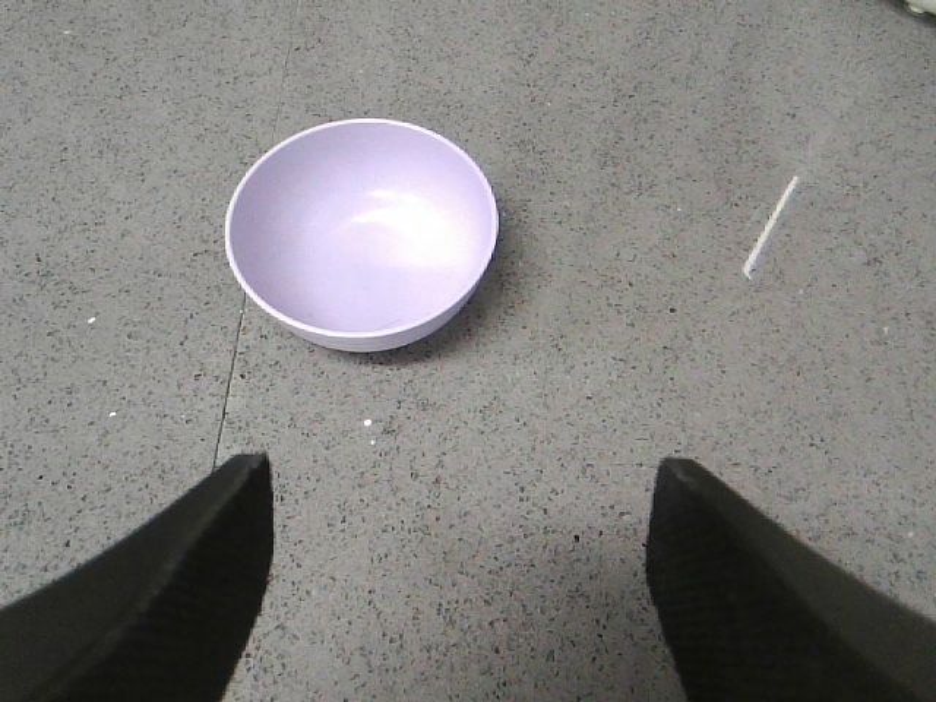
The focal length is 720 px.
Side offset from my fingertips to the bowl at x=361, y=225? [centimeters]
5.6 to the left
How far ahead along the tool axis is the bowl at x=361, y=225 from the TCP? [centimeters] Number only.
29.9
